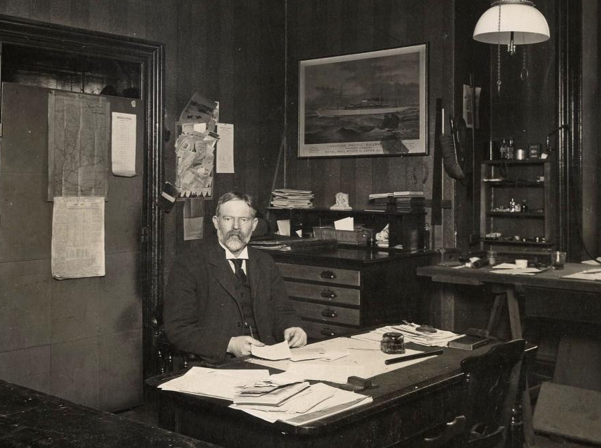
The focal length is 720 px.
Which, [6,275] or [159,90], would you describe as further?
[159,90]

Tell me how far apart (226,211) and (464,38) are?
8.62ft

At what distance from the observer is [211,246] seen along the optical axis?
3529 mm

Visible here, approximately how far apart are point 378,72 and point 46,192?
2590 mm

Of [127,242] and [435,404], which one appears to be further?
[127,242]

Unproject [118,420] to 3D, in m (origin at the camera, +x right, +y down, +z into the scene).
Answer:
(-0.44, 0.48, 1.78)

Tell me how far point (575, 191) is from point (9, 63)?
386cm

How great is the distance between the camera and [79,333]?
179 inches

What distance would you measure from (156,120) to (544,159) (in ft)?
8.69

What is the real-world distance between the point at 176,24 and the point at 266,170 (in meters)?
1.39

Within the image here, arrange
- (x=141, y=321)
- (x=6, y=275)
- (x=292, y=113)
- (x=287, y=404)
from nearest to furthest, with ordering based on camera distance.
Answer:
(x=287, y=404), (x=6, y=275), (x=141, y=321), (x=292, y=113)

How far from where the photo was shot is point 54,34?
4.31 meters

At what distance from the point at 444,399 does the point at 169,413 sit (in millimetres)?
976

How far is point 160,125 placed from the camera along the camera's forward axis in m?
4.92

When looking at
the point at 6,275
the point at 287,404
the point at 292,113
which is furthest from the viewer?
the point at 292,113

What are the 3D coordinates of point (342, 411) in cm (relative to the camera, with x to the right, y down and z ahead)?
(12, 56, 216)

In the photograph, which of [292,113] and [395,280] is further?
[292,113]

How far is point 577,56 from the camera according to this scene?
16.2 ft

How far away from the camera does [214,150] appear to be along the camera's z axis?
537 cm

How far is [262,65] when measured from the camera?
5818 millimetres

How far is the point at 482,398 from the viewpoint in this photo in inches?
105

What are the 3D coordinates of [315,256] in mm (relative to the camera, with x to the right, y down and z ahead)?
(99, 216, 4811)

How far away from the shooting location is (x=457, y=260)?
493 centimetres
